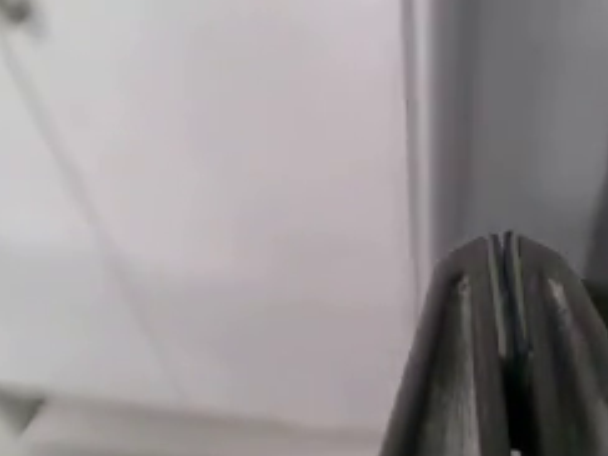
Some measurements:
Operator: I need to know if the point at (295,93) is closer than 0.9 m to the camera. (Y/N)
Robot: Y.
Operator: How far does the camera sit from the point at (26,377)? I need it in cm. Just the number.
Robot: 112
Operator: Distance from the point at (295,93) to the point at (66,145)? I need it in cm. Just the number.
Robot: 22
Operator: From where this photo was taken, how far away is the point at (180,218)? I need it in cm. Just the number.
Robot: 79
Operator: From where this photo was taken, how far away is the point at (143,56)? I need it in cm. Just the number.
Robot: 62
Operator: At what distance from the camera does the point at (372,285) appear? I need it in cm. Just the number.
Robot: 82
